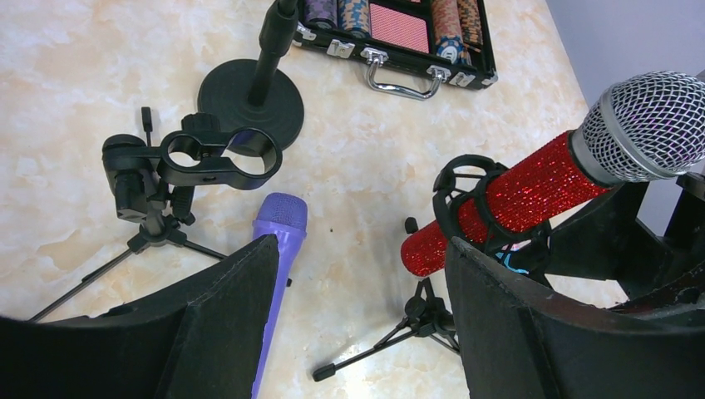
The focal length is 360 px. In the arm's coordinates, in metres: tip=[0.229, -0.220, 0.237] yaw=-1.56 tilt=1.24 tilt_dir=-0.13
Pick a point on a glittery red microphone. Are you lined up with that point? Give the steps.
Glittery red microphone: at (638, 140)
Going straight down, the gripper lands at: (263, 291)
Error right in the image ≈ 0.117 m
Error up in the image ≈ 0.049 m
Image right, in the arm's axes = (cos(yaw), sin(yaw)) = (cos(-1.56), sin(-1.56)) = (0.011, -1.000)
Image up, in the arm's axes = (-sin(yaw), cos(yaw)) = (1.000, 0.011)
Move = error right × image right + error up × image up = 0.117 × (0.011, -1.000) + 0.049 × (1.000, 0.011) = (0.050, -0.116) m
Goal = tip + move = (0.229, -0.220) + (0.050, -0.116) = (0.279, -0.336) m
Length of the move = √(0.050² + (-0.116)²) = 0.126 m
Lined up (within 0.02 m)? 0.126 ≥ 0.02, so no
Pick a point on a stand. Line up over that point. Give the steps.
Stand: at (248, 93)
Going straight down, the gripper lands at: (263, 291)
Error right in the image ≈ -0.039 m
Error up in the image ≈ 0.197 m
Image right, in the arm's axes = (cos(yaw), sin(yaw)) = (cos(-1.56), sin(-1.56)) = (0.011, -1.000)
Image up, in the arm's axes = (-sin(yaw), cos(yaw)) = (1.000, 0.011)
Move = error right × image right + error up × image up = -0.039 × (0.011, -1.000) + 0.197 × (1.000, 0.011) = (0.197, 0.041) m
Goal = tip + move = (0.229, -0.220) + (0.197, 0.041) = (0.426, -0.179) m
Length of the move = √(0.197² + 0.041²) = 0.201 m
Lined up before moving (within 0.02 m)? 0.201 ≥ 0.02, so no
